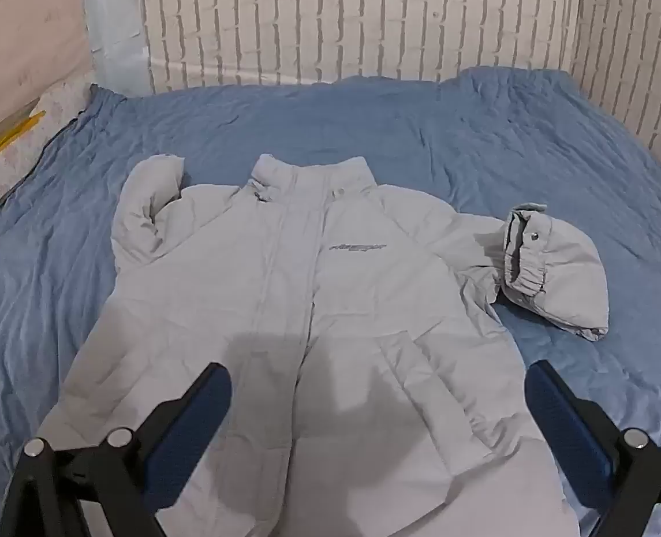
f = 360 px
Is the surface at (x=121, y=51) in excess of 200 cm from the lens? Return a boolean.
False
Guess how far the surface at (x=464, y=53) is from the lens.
Approx. 1.18 m
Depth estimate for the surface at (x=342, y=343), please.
Approx. 0.36 m
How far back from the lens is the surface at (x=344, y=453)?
Approx. 0.26 m
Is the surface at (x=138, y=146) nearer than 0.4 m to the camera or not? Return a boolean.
False
